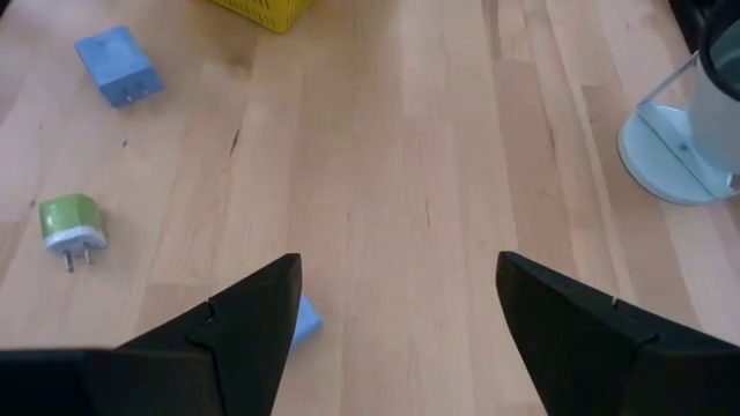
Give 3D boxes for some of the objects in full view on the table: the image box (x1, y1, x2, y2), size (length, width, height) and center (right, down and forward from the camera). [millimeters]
green and white charger: [39, 194, 108, 273], [45, 33, 29], [-202, 17, 259] mm
blue block: [75, 27, 163, 107], [59, 44, 28], [-212, -118, 316] mm

